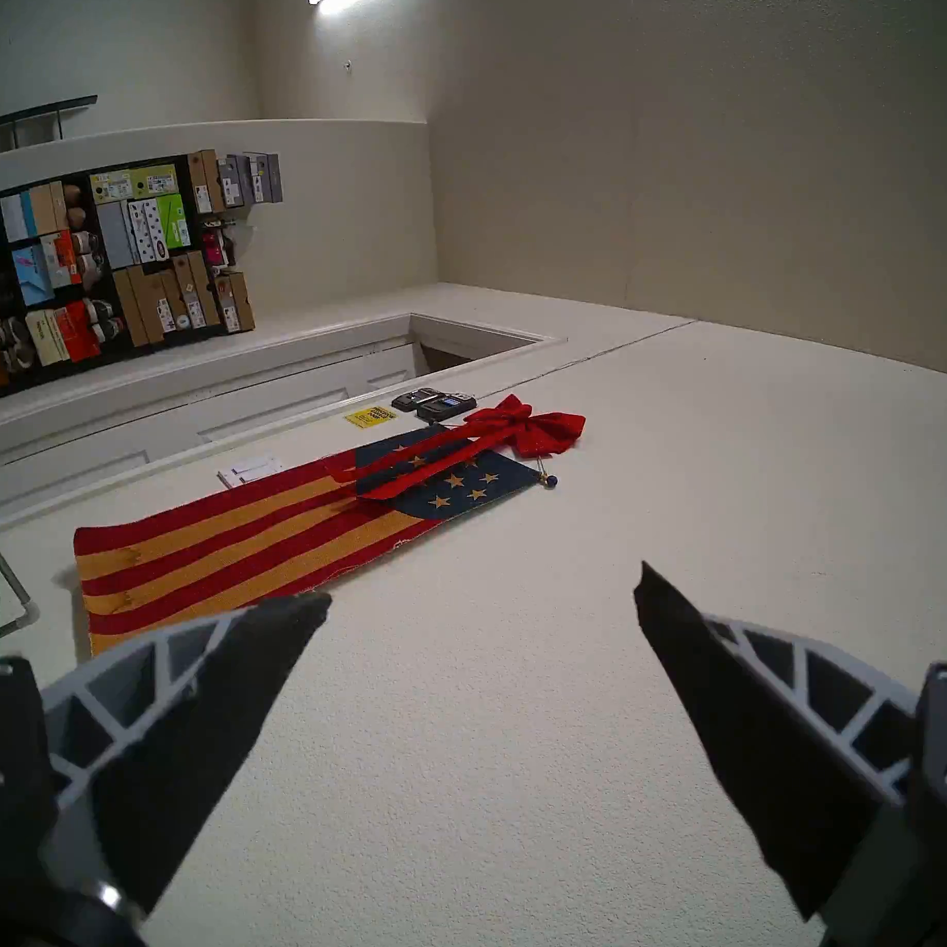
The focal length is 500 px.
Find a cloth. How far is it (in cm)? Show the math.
Position in the image: (287, 532)
Endpoints: (82, 593), (516, 462)
Span in pixels = sqrt((516 - 82)**2 + (593 - 462)**2) = 453 px
Physical span ~ 73.1 cm
Distance = focal length * physical span / span in pixels = 500 * 73.1 / 453 = 80.7 cm
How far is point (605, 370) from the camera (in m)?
1.426
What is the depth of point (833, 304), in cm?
153.4
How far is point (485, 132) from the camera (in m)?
2.356
